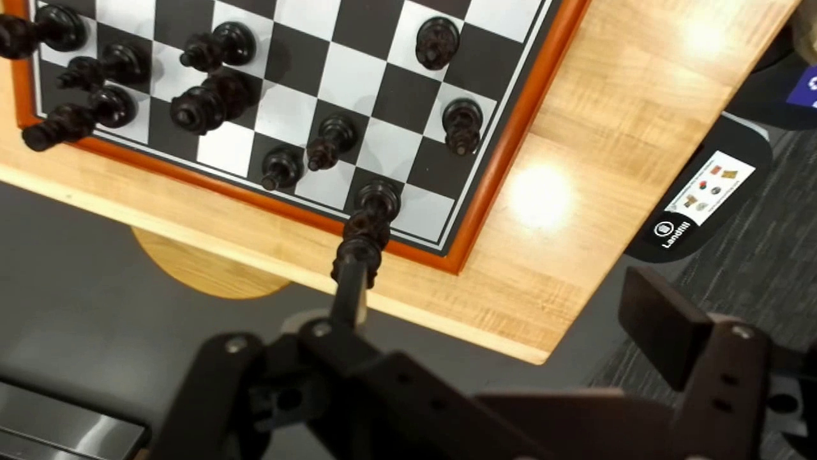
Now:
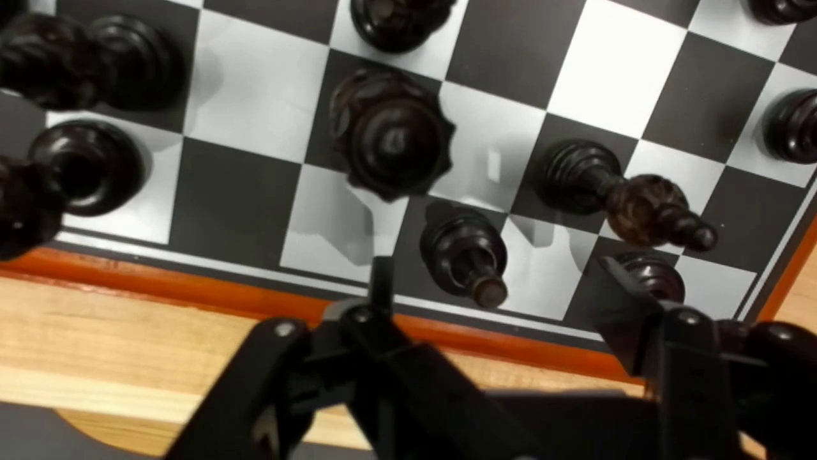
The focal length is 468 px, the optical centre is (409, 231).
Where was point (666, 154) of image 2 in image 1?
[387, 126]
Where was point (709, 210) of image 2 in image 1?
[418, 158]
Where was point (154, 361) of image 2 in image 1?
[152, 202]
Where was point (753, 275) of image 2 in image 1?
[452, 200]
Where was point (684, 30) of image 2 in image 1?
[385, 61]
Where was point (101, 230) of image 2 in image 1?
[120, 135]
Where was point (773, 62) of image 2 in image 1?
[441, 81]
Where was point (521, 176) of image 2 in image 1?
[309, 130]
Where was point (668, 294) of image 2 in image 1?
[384, 201]
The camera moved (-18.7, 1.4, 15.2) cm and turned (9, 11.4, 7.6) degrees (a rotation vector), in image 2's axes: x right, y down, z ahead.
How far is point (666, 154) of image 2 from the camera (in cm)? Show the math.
In image 1: (387, 126)
Lens distortion: small
With the camera's turn undone = (387, 126) rotated by (-9, -11.4, -7.6) degrees = (284, 209)
Parallax in x = 284 − 666 = -382 px
Pixels from centre = 284 − 409 = -125 px
Depth = (focal length × move right − pixels from centre × move ahead) ÷ parallax = (468 × (-18.7) − (-125) × 15.2) ÷ (-382) = (-8751.6 − (-1900)) ÷ (-382) = -6851.6 ÷ (-382) = 17.9 cm
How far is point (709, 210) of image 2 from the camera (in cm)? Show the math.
In image 1: (418, 158)
Lens distortion: small
With the camera's turn undone = (418, 158) rotated by (-9, -11.4, -7.6) degrees = (320, 237)
Parallax in x = 320 − 709 = -389 px
Pixels from centre = 320 − 409 = -89 px
Depth = (focal length × move right − pixels from centre × move ahead) ÷ parallax = (468 × (-18.7) − (-89) × 15.2) ÷ (-389) = (-8751.6 − (-1352.8)) ÷ (-389) = -7398.8 ÷ (-389) = 19.0 cm
